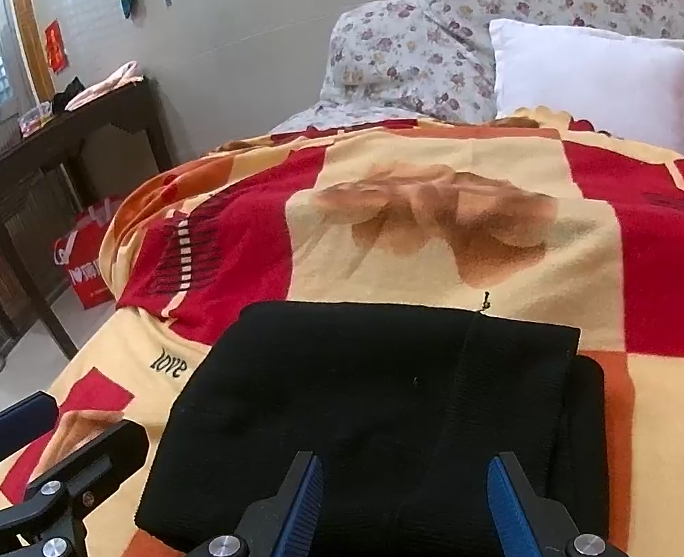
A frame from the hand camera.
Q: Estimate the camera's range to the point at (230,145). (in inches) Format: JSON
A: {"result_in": 29.6}
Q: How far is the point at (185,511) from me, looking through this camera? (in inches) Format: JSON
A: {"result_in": 6.7}
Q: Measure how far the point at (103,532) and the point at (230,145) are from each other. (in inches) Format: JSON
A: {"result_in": 26.9}
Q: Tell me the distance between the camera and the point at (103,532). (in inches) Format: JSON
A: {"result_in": 7.8}
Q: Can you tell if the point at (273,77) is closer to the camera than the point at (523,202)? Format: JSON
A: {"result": false}
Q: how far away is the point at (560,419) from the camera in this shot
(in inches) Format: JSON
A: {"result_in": 6.8}
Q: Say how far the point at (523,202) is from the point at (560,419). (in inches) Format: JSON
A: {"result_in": 5.9}
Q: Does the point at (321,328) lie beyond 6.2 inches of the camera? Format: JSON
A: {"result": true}
